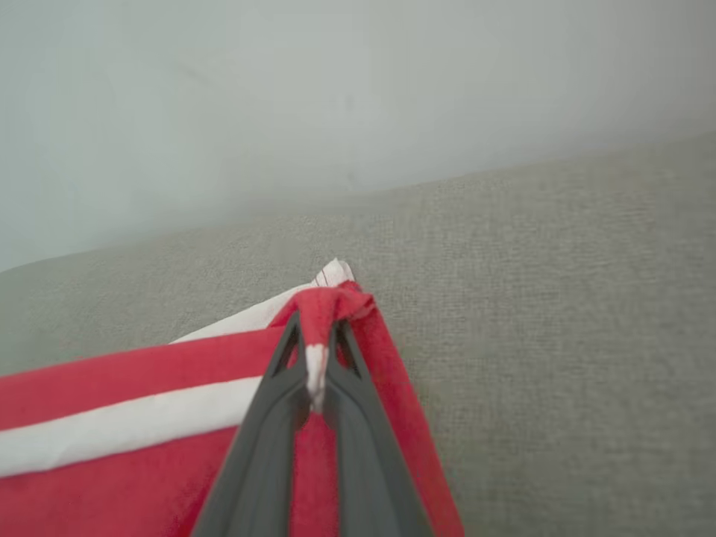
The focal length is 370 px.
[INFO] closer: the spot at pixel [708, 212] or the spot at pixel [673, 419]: spot at pixel [673, 419]
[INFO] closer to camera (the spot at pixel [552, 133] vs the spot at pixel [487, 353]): spot at pixel [487, 353]
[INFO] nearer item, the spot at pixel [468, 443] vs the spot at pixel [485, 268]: spot at pixel [468, 443]
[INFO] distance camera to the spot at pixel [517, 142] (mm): 376
